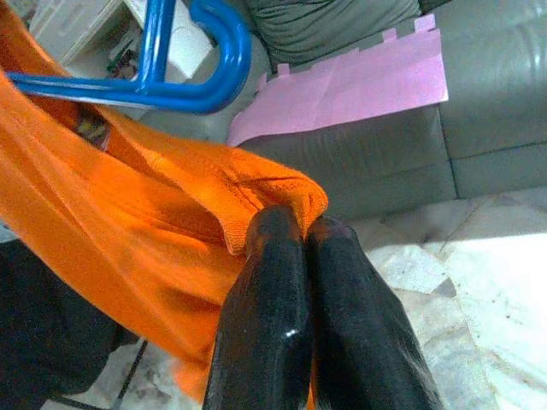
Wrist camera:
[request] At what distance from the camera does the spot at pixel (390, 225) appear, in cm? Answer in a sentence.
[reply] The spot at pixel (390, 225) has a depth from the camera of 103.8 cm.
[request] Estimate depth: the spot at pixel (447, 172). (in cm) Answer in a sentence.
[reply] The distance between the lens and the spot at pixel (447, 172) is 85.0 cm.
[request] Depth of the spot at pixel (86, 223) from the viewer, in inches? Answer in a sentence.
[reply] The estimated depth of the spot at pixel (86, 223) from the camera is 5.6 in.
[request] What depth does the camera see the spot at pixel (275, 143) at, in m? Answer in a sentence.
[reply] The range from the camera to the spot at pixel (275, 143) is 0.855 m.
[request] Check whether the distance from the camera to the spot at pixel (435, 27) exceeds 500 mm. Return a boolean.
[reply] true
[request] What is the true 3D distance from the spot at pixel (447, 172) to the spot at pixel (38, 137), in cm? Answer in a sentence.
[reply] The vector from the spot at pixel (447, 172) to the spot at pixel (38, 137) has a length of 87.7 cm.
